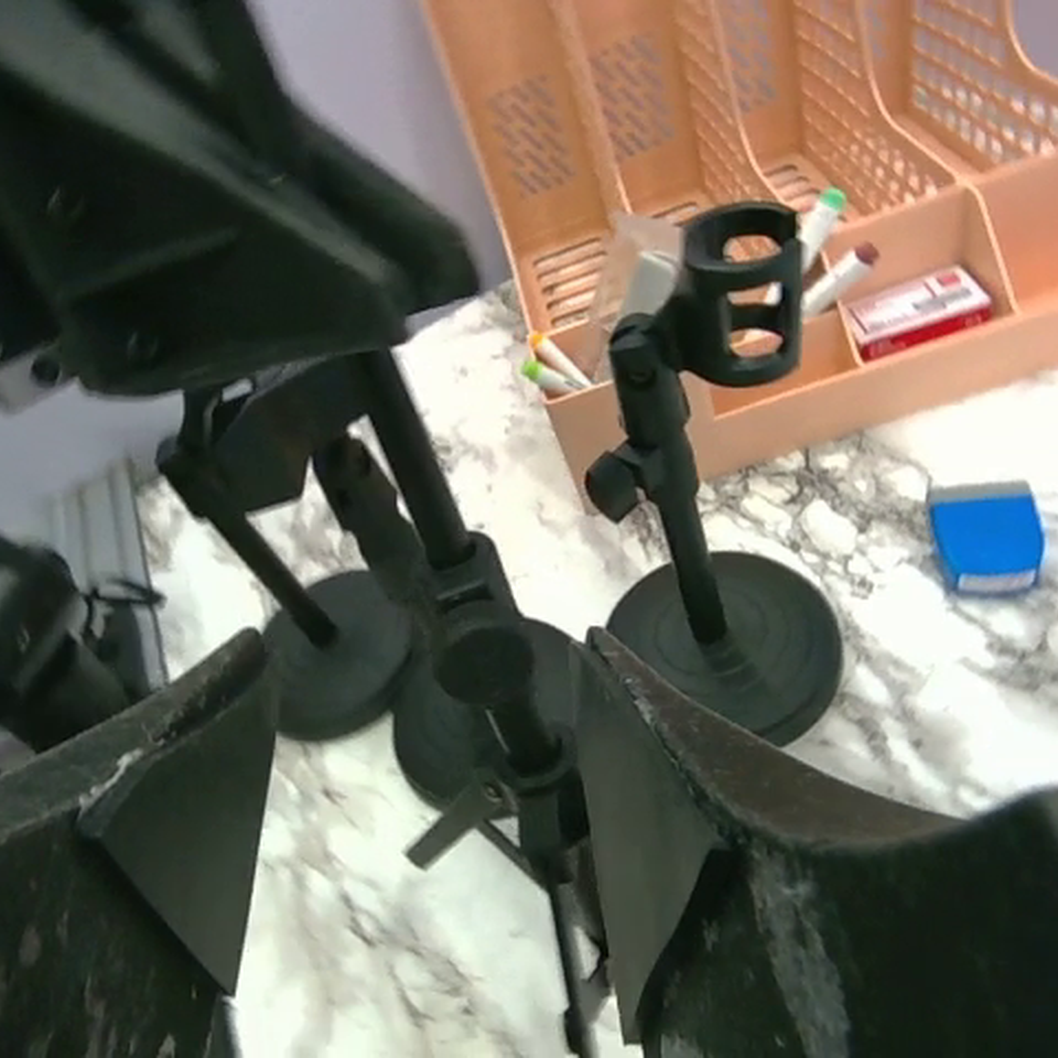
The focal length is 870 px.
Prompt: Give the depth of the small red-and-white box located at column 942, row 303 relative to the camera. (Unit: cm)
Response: It's roughly 46.3 centimetres from the lens.

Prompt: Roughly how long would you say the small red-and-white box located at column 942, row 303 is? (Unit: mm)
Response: I'd say 68 millimetres.

